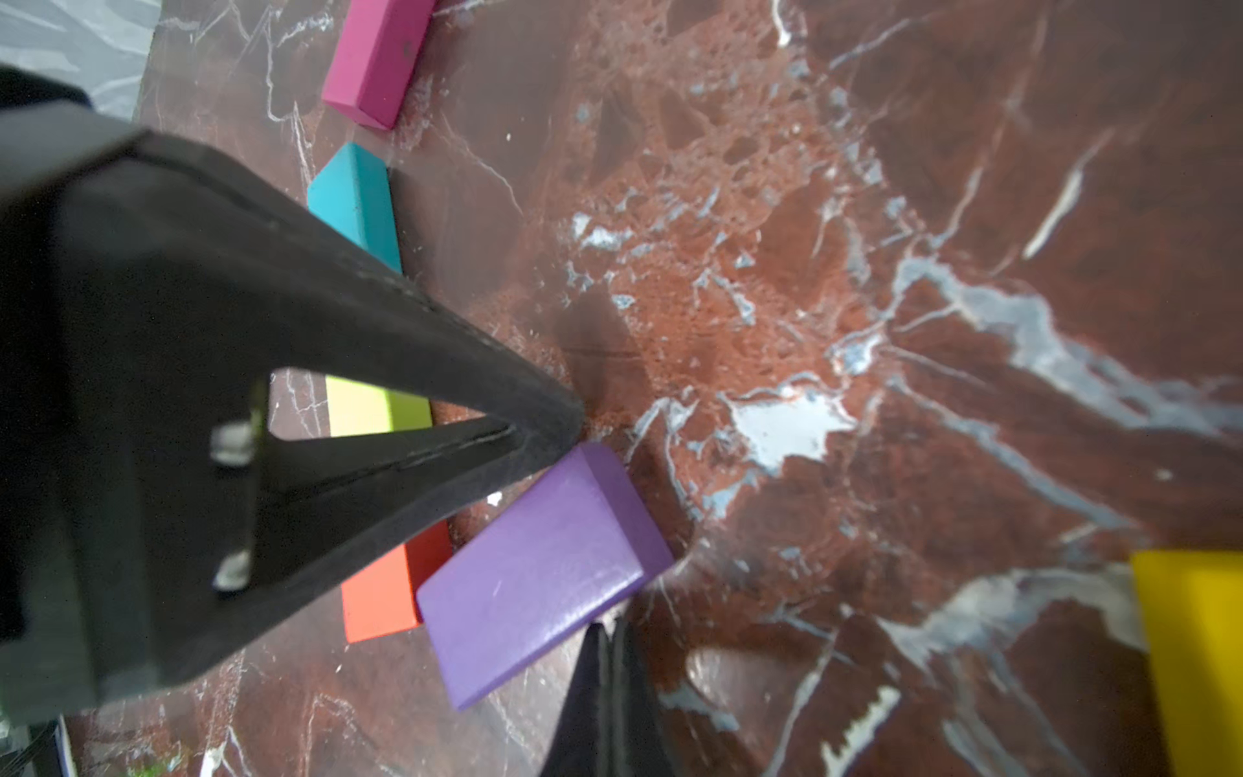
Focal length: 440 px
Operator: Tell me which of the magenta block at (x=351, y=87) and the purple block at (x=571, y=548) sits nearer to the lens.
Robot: The purple block
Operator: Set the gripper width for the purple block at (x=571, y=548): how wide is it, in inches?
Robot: ~1.1 in
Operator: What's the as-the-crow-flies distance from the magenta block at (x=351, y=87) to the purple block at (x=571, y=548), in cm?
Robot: ~16.8 cm
